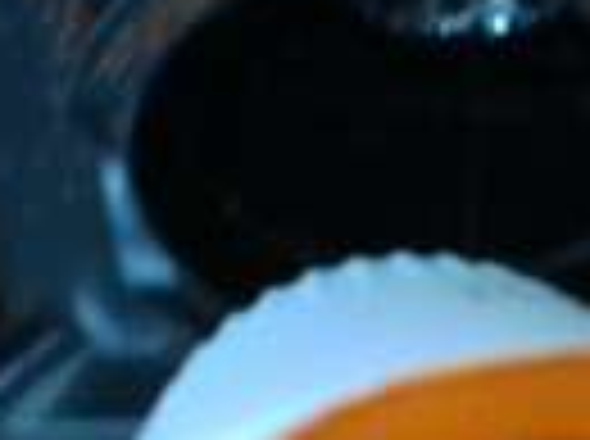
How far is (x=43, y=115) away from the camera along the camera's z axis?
0.13 m

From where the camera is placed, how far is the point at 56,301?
0.15 meters

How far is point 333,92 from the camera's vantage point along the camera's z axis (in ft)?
0.48

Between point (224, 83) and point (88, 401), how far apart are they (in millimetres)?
37

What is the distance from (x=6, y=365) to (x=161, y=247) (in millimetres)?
30

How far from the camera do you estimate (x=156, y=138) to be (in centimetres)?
12.3

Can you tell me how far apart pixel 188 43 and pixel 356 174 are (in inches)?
1.43

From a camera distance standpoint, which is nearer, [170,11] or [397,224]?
[170,11]

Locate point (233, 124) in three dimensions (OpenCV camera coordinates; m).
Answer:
(-0.006, -0.009, 0.138)

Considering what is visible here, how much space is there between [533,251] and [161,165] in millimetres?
38

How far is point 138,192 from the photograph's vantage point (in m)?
0.12

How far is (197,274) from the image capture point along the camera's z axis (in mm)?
131

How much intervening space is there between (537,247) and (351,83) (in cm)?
2.8

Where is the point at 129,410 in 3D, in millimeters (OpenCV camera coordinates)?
(-17, 20, 148)

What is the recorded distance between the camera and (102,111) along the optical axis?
4.57 inches

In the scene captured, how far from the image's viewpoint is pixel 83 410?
0.489ft

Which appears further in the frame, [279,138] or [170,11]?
[279,138]

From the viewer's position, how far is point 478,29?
15.0cm

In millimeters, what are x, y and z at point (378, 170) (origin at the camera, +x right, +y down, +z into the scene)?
(9, -5, 146)

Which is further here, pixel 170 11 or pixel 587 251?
pixel 587 251
